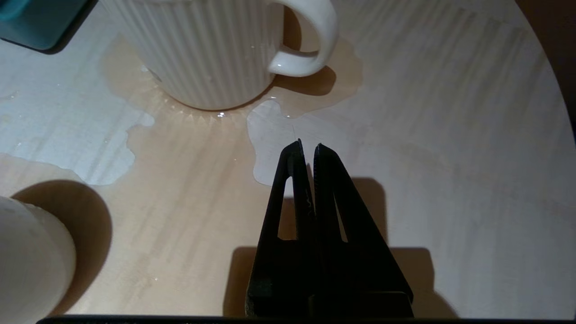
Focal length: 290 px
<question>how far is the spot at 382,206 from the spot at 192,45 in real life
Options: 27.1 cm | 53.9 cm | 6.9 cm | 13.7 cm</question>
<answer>13.7 cm</answer>
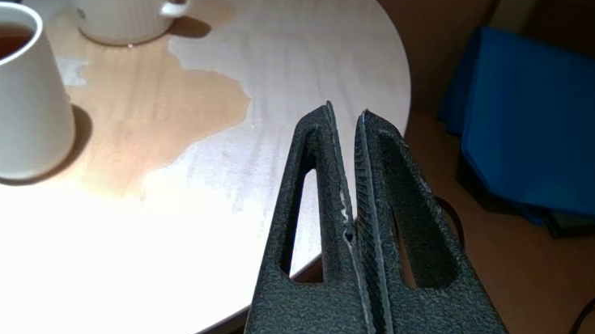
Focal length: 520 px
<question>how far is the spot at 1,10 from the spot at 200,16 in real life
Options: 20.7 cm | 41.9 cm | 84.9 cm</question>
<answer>20.7 cm</answer>
